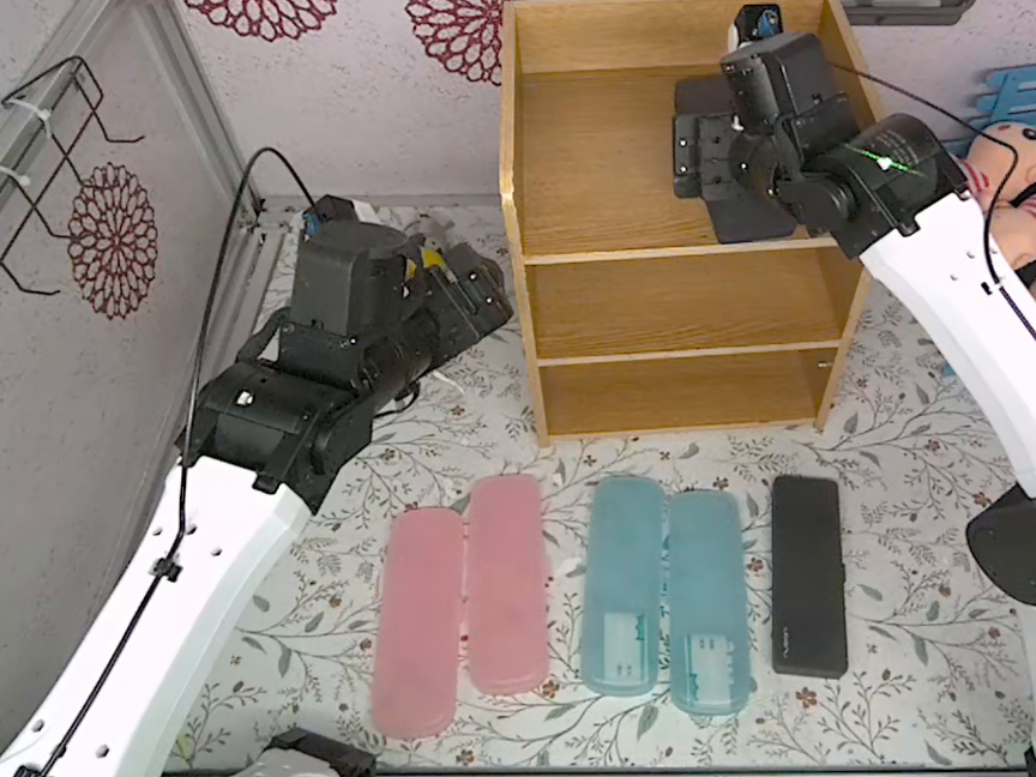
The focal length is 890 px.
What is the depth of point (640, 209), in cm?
78.9
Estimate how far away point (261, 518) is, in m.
0.455
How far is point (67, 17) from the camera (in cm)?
88.9
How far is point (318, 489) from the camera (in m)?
0.501
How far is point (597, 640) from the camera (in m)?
0.848
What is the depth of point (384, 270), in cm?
53.5
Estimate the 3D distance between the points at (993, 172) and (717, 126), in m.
0.555
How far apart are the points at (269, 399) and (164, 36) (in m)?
0.733
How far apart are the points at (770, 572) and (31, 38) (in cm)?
88.1
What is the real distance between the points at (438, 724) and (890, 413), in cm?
58.0
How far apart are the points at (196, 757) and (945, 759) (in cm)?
67.0
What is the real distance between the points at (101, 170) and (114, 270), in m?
0.110
